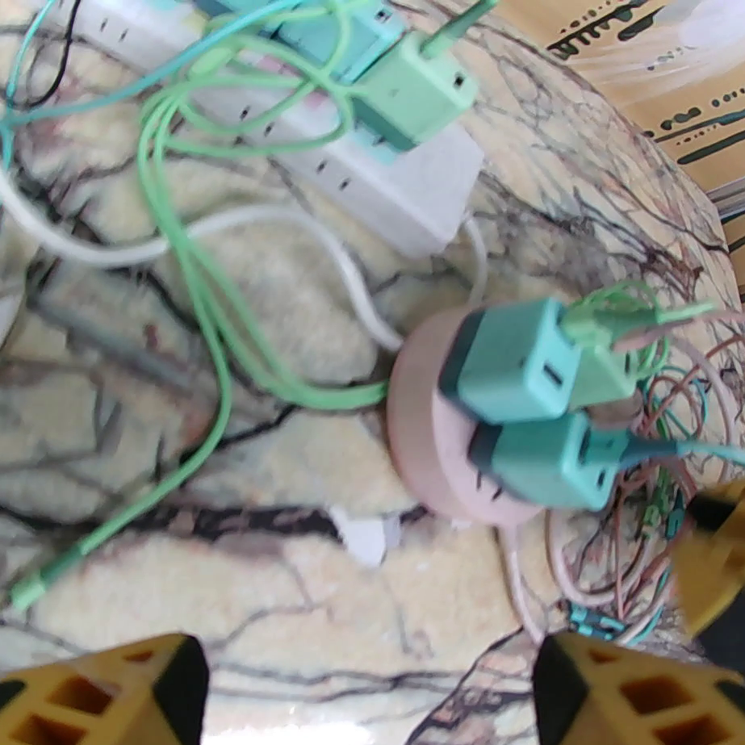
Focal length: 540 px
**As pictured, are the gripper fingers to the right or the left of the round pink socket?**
left

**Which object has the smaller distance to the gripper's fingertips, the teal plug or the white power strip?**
teal plug

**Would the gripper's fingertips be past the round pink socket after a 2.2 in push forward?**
no

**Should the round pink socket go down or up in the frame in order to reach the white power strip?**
up

